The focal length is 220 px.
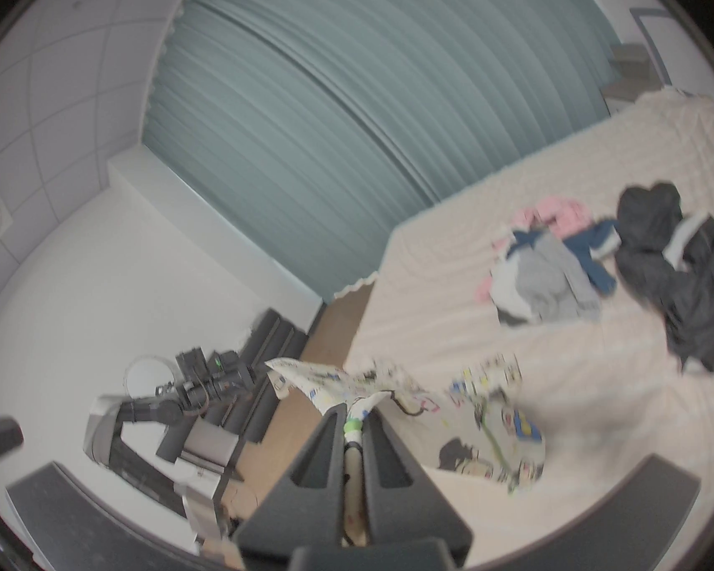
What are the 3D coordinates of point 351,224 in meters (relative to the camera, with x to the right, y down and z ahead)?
(-0.043, -0.490, 1.707)

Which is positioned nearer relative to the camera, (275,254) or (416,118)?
(416,118)

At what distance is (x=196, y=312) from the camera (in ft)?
5.815

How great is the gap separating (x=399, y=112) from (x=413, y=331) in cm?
118.8

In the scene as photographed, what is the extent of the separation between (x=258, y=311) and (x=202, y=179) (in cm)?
145.8

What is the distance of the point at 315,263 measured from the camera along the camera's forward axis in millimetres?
2121

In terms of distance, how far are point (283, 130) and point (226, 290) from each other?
5.315ft

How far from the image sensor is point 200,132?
1318 mm

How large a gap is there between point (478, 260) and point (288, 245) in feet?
5.781

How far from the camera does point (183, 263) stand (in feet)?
5.928

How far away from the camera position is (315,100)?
3.498ft

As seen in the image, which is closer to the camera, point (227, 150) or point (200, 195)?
point (227, 150)

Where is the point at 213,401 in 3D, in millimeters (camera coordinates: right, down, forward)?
(-273, 220, 326)

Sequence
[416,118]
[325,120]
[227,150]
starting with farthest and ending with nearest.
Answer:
[227,150] → [325,120] → [416,118]

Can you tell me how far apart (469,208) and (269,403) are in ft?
6.816

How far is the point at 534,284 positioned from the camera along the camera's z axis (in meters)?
0.360

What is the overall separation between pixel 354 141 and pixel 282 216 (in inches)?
35.85

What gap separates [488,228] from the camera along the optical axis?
27.62 inches

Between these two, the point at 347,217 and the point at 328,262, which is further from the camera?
the point at 328,262

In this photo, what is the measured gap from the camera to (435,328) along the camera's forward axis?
23.45 inches

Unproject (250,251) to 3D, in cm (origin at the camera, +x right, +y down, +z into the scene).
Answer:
(-108.3, -35.3, 203.3)

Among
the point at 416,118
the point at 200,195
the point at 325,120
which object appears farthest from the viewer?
the point at 200,195

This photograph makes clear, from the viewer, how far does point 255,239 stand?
205.0 centimetres
